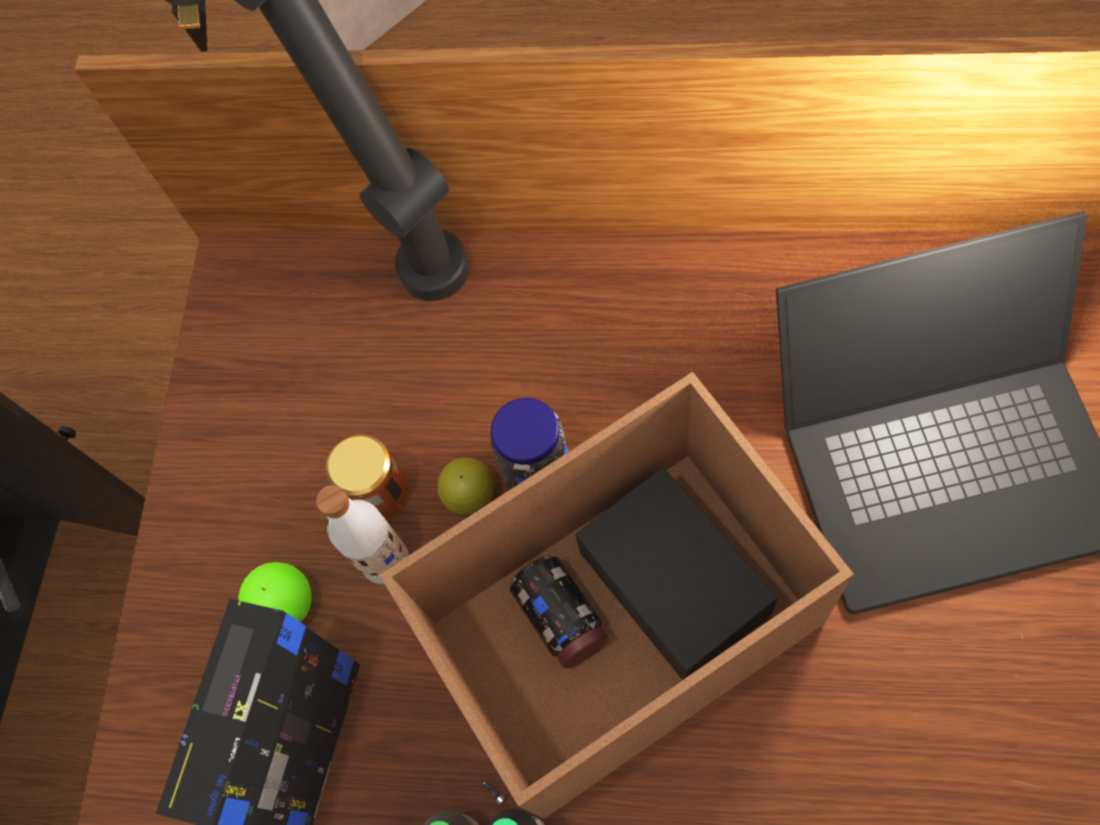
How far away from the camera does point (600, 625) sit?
1.256 m

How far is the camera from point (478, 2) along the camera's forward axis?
266.6cm

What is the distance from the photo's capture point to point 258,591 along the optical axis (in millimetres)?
1272

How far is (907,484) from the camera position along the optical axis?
1.310 metres

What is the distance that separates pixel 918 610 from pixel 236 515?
2.686 feet

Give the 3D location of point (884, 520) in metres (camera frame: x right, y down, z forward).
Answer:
(0.386, 0.124, 1.296)

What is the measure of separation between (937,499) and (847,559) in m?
0.128

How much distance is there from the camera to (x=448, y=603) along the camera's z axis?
1283 millimetres

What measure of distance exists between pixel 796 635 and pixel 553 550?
0.299 metres

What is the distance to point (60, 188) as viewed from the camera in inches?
101.45

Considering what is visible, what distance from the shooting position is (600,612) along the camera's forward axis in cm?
129.7

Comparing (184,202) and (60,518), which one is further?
(60,518)

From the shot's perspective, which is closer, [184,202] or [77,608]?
[184,202]

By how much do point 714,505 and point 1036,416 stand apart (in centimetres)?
39.3

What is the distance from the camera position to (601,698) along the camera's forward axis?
49.60 inches

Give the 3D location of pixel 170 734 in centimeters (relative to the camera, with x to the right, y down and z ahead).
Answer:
(-43.7, 37.1, 129.5)

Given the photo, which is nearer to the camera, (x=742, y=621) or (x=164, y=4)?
(x=742, y=621)
